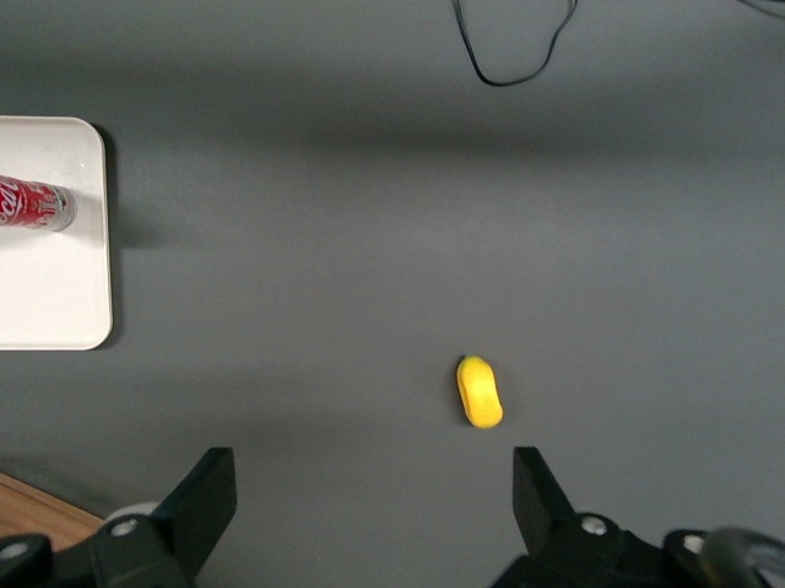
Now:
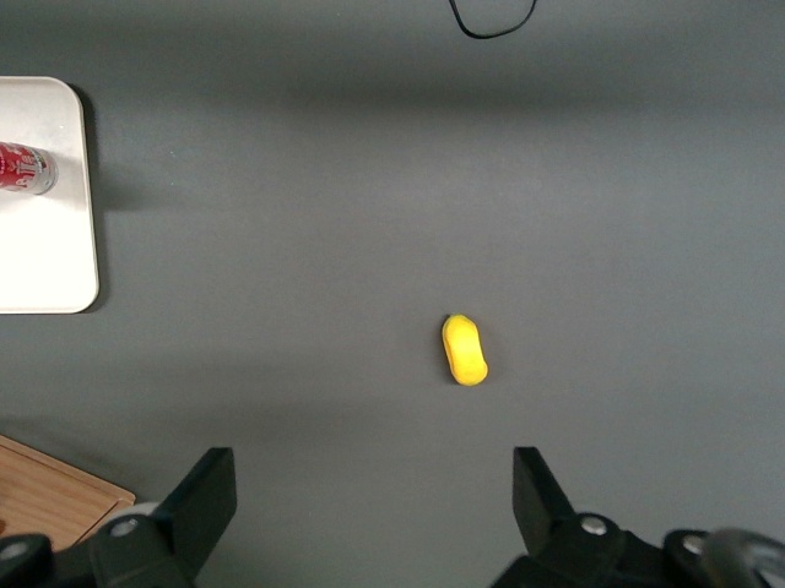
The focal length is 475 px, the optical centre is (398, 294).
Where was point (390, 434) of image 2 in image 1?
[403, 476]
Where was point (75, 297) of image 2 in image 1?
[87, 333]
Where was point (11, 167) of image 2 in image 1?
[33, 206]
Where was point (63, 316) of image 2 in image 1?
[74, 353]
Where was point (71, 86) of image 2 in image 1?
[95, 126]
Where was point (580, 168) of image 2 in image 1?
[595, 212]
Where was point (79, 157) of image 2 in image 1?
[98, 195]
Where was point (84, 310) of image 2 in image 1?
[96, 347]
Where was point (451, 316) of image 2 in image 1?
[467, 357]
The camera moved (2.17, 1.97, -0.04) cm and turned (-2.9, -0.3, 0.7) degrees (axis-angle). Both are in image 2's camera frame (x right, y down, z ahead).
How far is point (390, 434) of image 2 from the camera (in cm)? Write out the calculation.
Match in image 1: (403, 476)
Lens distortion: small
Without the rotation = (403, 476) rotated by (2.9, 0.3, -0.7) degrees = (407, 449)
Parallax in x = 407 − 390 = 17 px
Pixels from centre = 407 − 398 = 9 px
Depth = (focal length × move right − pixels from centre × move ahead) ÷ parallax = (475 × 2.17 − 9 × (-0.04)) ÷ 17 = (1030.75 − (-0.36)) ÷ 17 = 1031.11 ÷ 17 = 60.7 cm
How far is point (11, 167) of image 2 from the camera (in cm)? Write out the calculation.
Match in image 1: (33, 206)
Lens distortion: small
Without the rotation = (33, 206) rotated by (2.9, 0.3, -0.7) degrees = (32, 186)
Parallax in x = 32 − 11 = 21 px
Pixels from centre = 32 − 398 = -366 px
Depth = (focal length × move right − pixels from centre × move ahead) ÷ parallax = (475 × 2.17 − (-366) × (-0.04)) ÷ 21 = (1030.75 − 14.64) ÷ 21 = 1016.11 ÷ 21 = 48.4 cm
